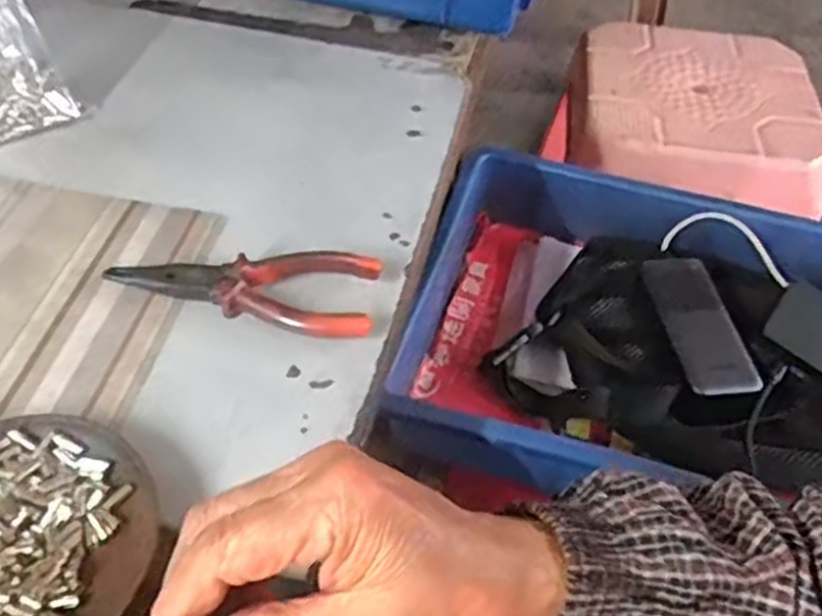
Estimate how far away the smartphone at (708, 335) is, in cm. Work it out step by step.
Opposite edges: (663, 258), (732, 395)
Actual size parallel to the image plane ≈ 11.6 cm
Size in the image = √((732 - 663)² + (395 - 258)²) = 153 px
Focal length ≈ 780 px
Depth = focal length × actual size / size in the image = 780 × 11.6 / 153 = 59.1 cm
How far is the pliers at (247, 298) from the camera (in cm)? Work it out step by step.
Opposite edges: (103, 275), (380, 275)
Actual size parallel to the image plane ≈ 15.1 cm
Size in the image = 380 - 103 = 277 px
Depth = focal length × actual size / size in the image = 780 × 15.1 / 277 = 42.5 cm
